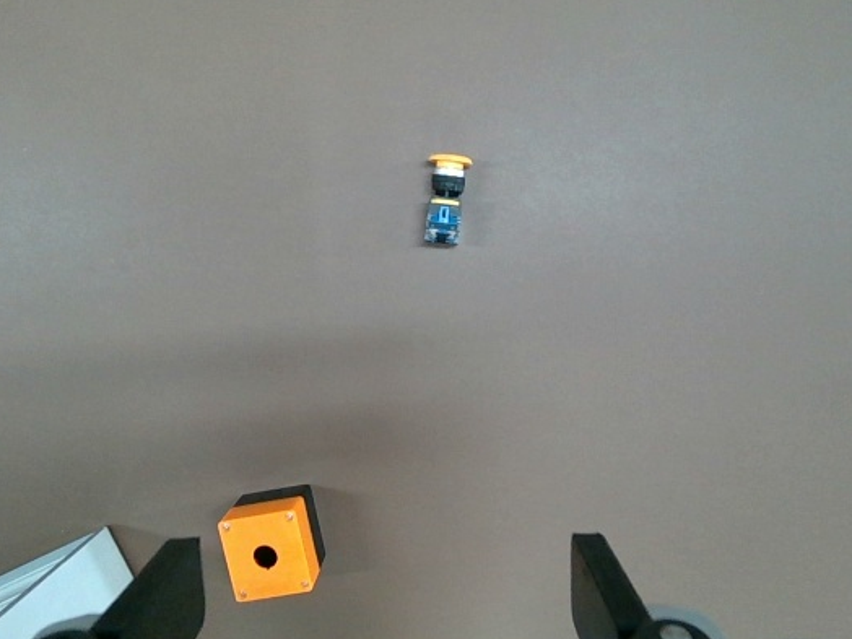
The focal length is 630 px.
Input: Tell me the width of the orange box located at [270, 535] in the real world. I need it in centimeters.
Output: Roughly 8.4 centimeters.
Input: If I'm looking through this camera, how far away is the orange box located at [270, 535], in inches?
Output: Its depth is about 21.8 inches.
